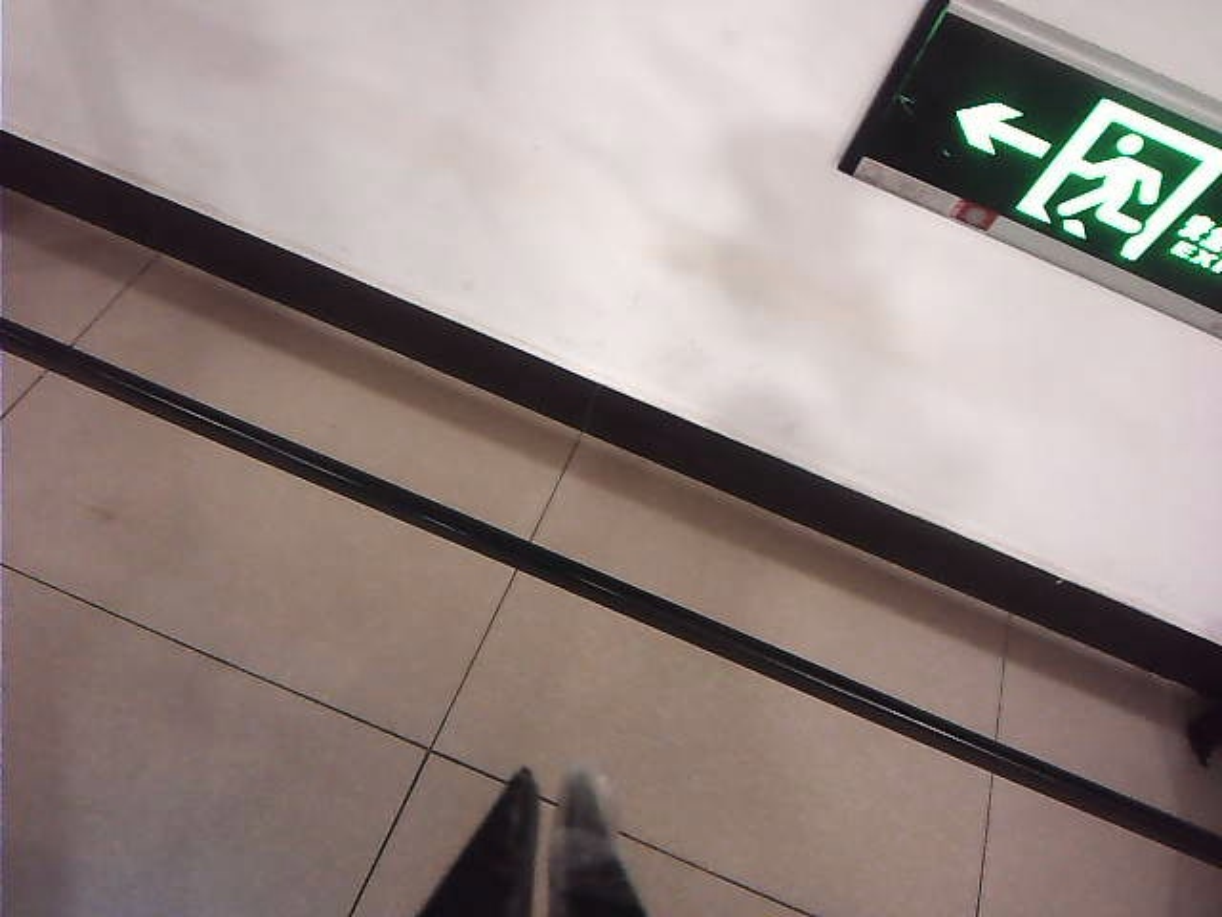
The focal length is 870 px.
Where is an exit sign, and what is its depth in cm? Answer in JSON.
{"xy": [1007, 125], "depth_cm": 65.6}
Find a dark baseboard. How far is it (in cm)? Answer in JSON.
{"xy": [1110, 625], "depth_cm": 114.6}
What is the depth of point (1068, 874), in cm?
100.9
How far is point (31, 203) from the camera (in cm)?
117.6
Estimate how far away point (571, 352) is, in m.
1.061
